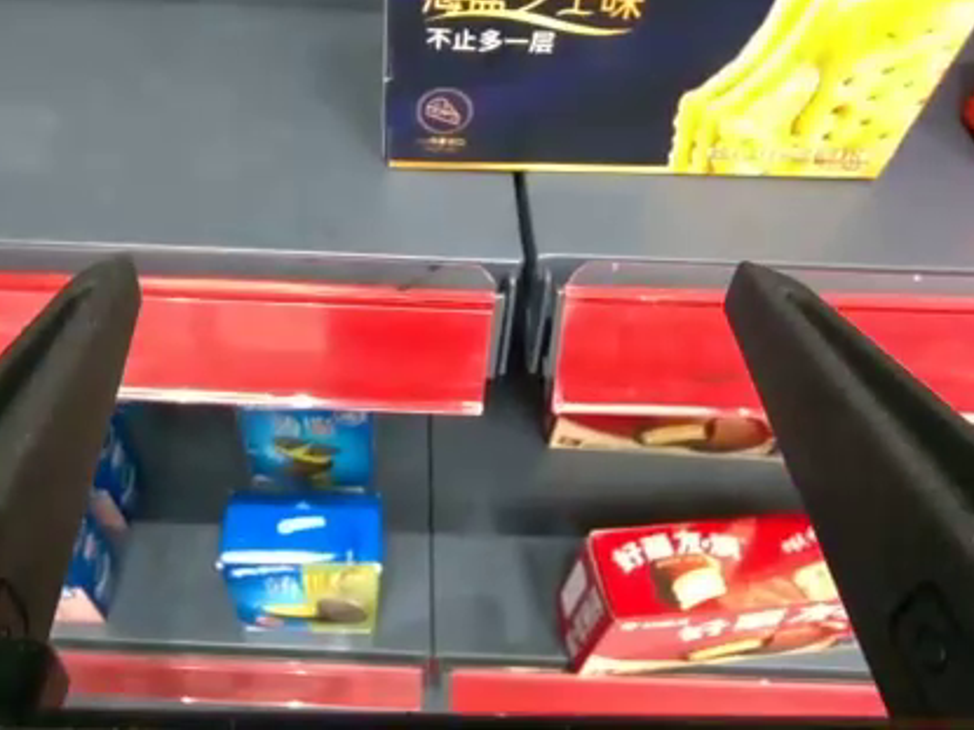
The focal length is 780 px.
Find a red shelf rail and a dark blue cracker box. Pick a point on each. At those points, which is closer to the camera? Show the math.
Red shelf rail: pixel (357, 346), depth ≈ 22.9 cm
Dark blue cracker box: pixel (301, 541), depth ≈ 45.2 cm
Comparison: 22.9 < 45.2
Closer to the camera: red shelf rail
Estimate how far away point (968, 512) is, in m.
0.081
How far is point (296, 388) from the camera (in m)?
0.238
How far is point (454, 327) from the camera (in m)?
0.225
